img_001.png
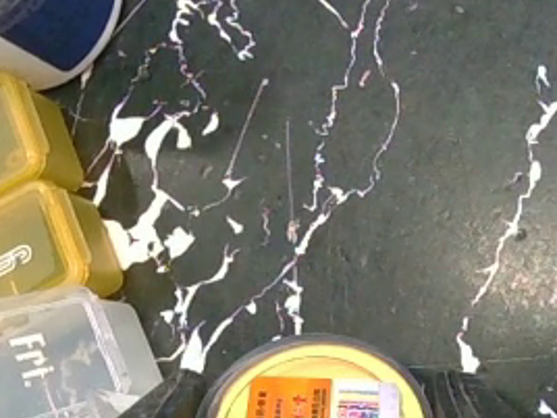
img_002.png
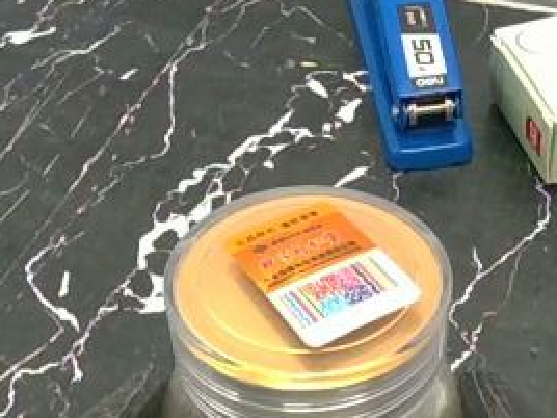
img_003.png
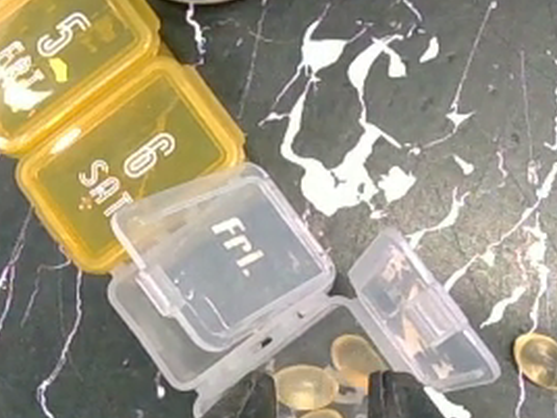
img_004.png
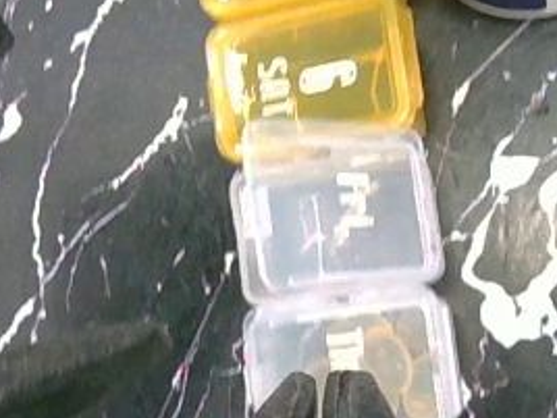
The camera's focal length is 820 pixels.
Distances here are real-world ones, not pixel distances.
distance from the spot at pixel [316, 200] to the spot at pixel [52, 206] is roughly 3 inches
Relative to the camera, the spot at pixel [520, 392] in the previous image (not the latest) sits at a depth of 7 inches.
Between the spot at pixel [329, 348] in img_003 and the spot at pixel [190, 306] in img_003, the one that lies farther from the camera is the spot at pixel [329, 348] in img_003.
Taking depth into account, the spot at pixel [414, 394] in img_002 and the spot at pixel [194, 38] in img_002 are 11 inches apart.
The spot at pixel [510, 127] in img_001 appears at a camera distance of 7 inches.
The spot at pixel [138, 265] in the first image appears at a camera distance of 8 inches.
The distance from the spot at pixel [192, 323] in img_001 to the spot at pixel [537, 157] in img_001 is 4 inches.
